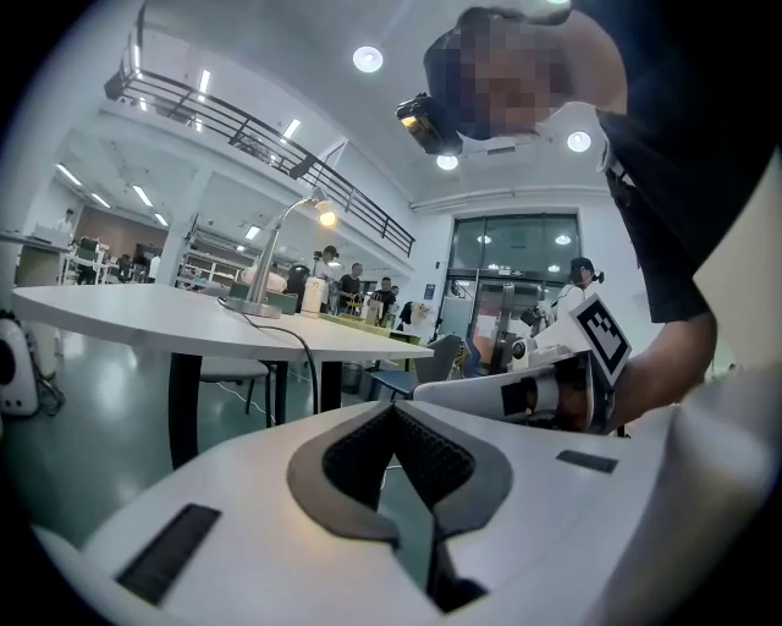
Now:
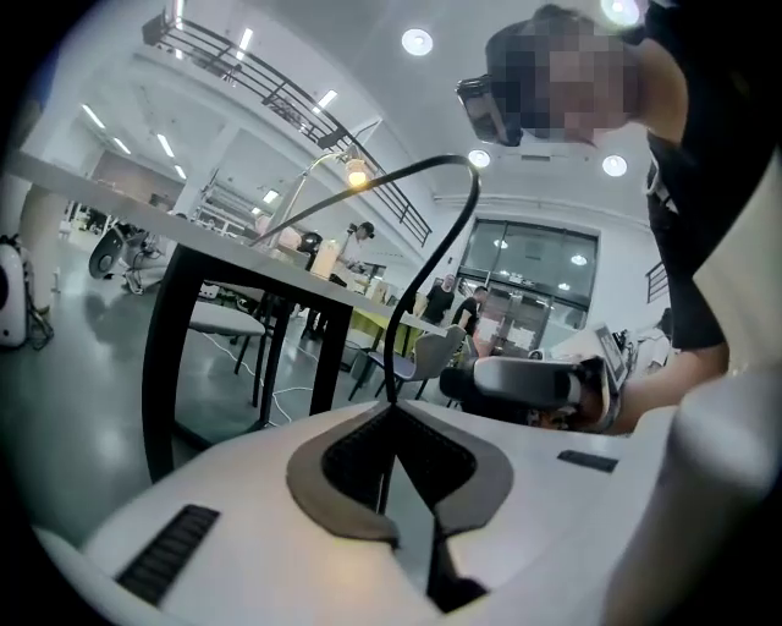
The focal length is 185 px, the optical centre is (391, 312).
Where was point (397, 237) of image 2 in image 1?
[382, 252]
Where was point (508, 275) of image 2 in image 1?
[497, 269]
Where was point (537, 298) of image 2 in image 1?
[529, 286]
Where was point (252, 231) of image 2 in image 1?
[241, 285]
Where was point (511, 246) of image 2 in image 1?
[494, 239]
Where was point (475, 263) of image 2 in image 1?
[463, 263]
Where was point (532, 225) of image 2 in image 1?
[510, 216]
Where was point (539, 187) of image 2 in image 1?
[510, 178]
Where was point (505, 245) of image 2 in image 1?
[488, 239]
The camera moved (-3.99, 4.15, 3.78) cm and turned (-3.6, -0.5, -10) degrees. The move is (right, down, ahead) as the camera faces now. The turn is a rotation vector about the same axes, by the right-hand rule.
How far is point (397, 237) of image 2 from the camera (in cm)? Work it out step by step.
In image 1: (382, 252)
Lens distortion: small
With the camera's turn undone = (382, 252) rotated by (3.6, 0.5, 10) degrees = (395, 238)
Disparity in x = 395 - 397 = -2 px, too small to triangulate
Depth by eye ≈ 440.8 cm
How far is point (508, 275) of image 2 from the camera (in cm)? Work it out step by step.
In image 1: (497, 269)
Lens distortion: too large to triangulate
Depth by eye ≈ 420.1 cm
